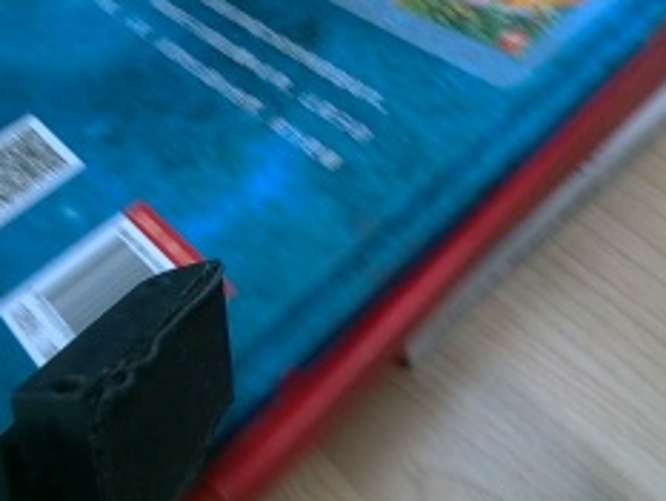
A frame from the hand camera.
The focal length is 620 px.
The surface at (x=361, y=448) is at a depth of 150 mm.
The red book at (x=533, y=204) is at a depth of 151 mm.
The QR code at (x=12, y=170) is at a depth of 160 mm.
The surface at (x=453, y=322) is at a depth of 157 mm.
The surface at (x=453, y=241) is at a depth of 134 mm.
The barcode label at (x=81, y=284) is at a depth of 137 mm.
